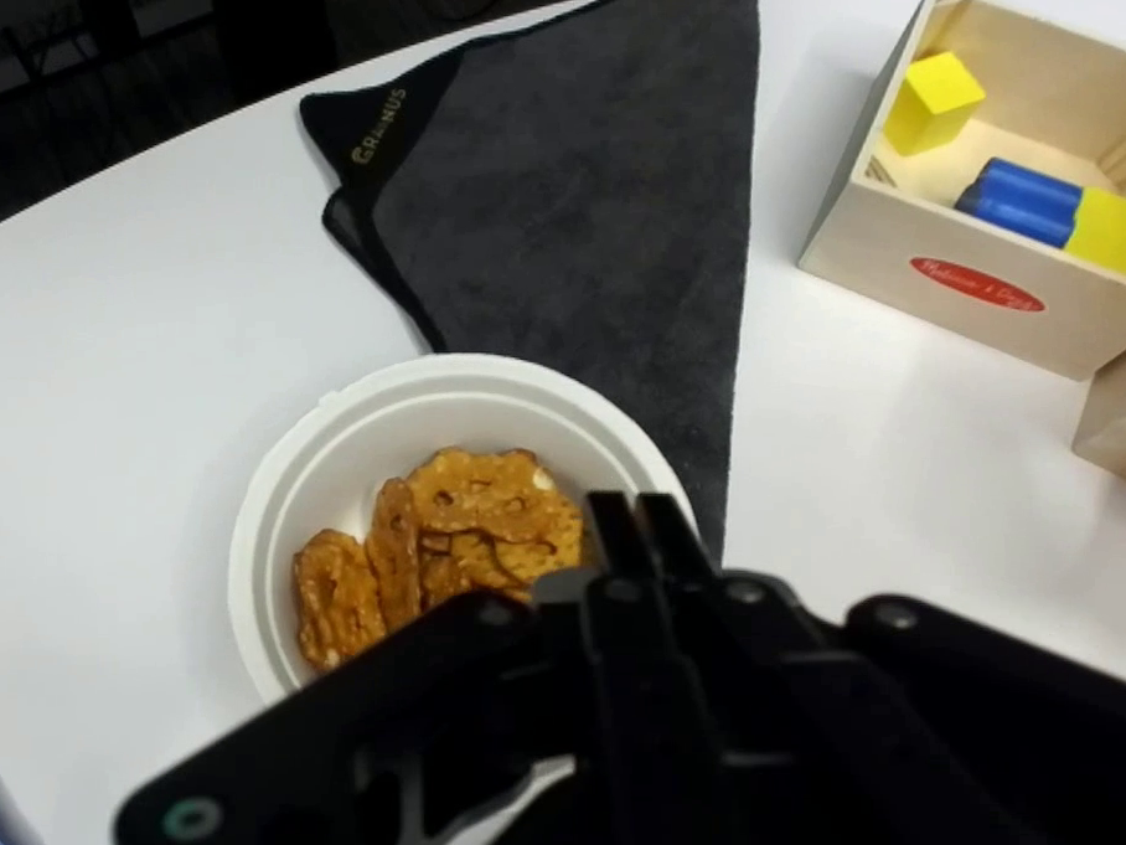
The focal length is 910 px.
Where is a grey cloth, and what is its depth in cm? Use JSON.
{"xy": [538, 209], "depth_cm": 41.9}
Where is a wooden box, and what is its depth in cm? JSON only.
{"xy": [1095, 113], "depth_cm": 42.6}
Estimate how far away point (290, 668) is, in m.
0.29
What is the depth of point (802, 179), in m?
0.44
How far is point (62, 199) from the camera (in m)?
0.43
